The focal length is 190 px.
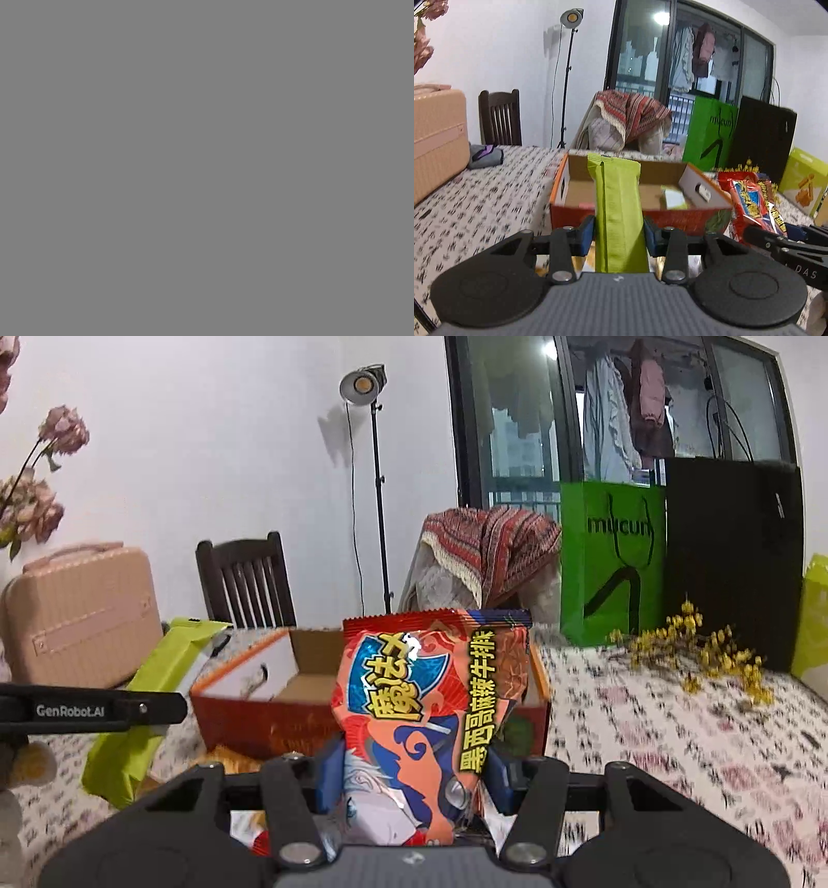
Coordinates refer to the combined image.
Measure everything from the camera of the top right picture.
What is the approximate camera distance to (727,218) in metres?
0.315

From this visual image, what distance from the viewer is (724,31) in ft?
6.997

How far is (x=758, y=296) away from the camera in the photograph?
0.128 ft

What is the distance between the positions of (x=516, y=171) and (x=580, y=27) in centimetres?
166.4

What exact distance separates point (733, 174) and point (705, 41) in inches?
113.30

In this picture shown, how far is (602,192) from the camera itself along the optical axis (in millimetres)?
152

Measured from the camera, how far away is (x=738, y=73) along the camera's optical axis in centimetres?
197.5

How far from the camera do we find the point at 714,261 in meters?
0.067

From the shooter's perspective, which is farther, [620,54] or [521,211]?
[620,54]

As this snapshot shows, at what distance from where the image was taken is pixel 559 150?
69.1 centimetres

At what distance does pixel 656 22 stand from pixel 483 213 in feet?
7.676

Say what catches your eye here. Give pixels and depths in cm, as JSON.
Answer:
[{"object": "calligraphy-print tablecloth", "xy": [478, 196], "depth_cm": 33.9}, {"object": "green snack packet", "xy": [618, 207], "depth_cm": 14.3}, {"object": "open cardboard box", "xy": [699, 217], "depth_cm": 29.9}]

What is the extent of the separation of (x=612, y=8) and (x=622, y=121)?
142.7cm

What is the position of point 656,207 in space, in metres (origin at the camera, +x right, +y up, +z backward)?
(0.081, -0.078, -0.413)

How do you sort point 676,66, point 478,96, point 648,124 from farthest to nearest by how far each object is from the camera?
point 676,66 > point 648,124 > point 478,96

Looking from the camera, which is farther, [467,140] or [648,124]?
[648,124]

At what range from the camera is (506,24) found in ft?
2.229

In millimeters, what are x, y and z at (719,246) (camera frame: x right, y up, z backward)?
(50, -37, -83)
